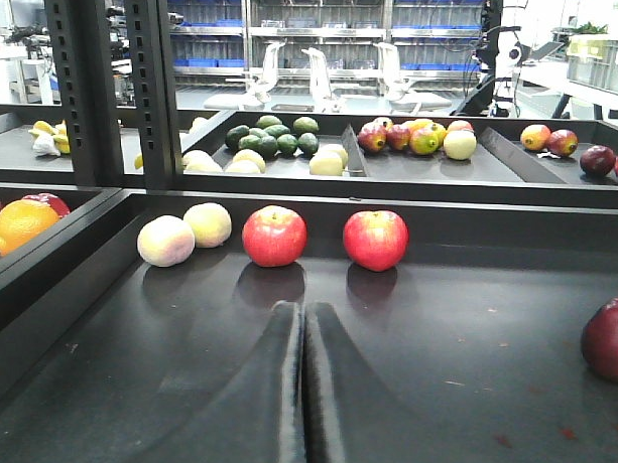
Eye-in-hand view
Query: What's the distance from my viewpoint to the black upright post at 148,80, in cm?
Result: 82.2 cm
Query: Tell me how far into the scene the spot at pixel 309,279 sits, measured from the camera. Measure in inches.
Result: 29.0 in
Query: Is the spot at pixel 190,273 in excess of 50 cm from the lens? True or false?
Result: true
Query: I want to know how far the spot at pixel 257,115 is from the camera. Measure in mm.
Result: 1603 mm
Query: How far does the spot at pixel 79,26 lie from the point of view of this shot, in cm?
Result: 81.7 cm
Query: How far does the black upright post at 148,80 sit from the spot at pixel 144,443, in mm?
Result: 589 mm
